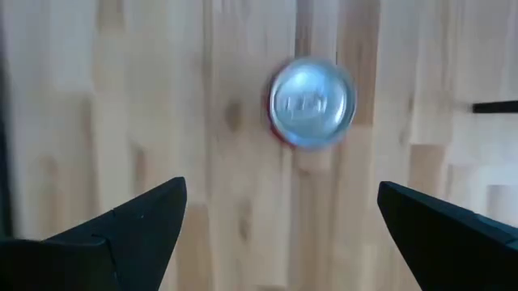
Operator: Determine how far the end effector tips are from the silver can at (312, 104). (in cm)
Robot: around 19.2 centimeters
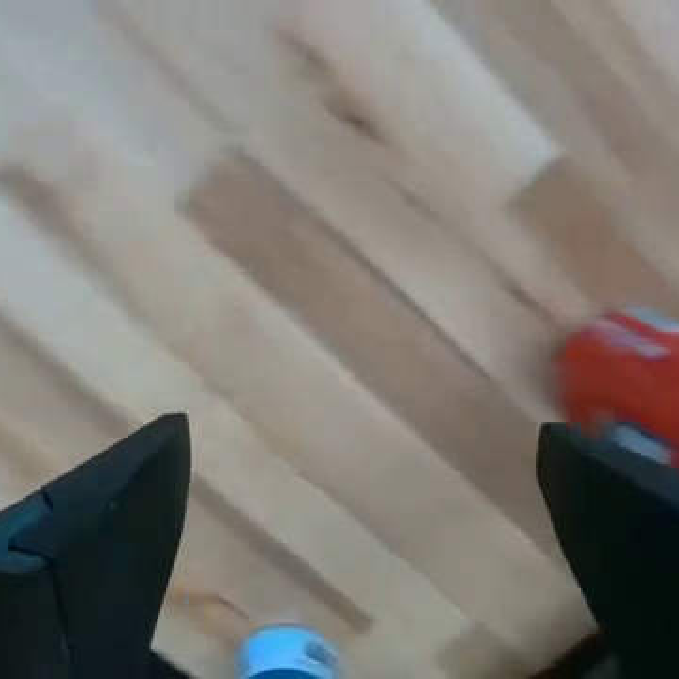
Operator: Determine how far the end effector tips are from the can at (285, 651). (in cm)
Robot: around 24.2 centimeters
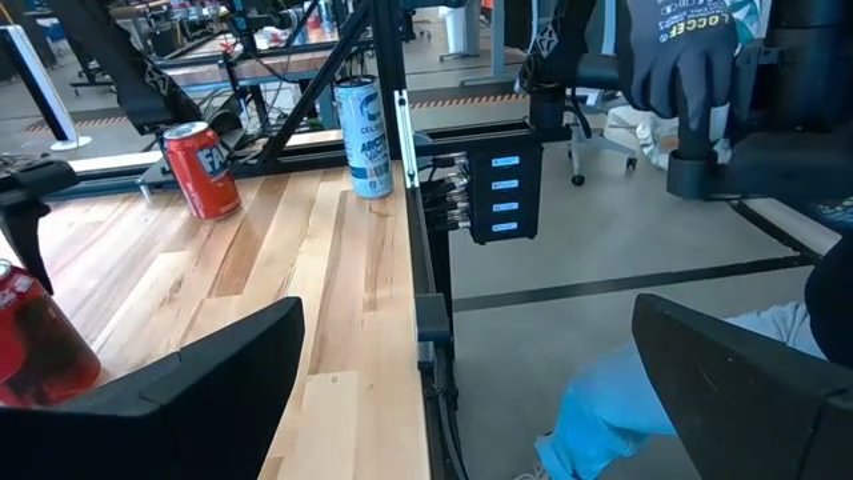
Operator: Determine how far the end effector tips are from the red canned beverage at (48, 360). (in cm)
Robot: around 39.5 centimeters
